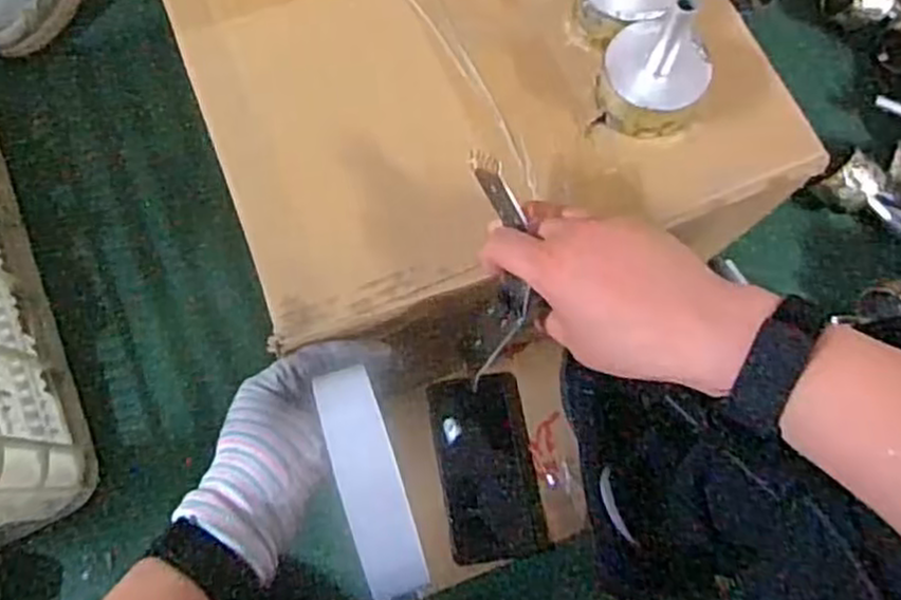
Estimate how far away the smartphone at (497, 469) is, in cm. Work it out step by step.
Opposite edges: (471, 378), (502, 562)
True span across the line of sight ≈ 17.9 cm
Apparent span = √((502 - 471)² + (562 - 378)²) = 187 px
Focal length ≈ 790 px
Distance from the camera = focal length · true span / apparent span = 790 · 17.9 / 187 = 75.6 cm
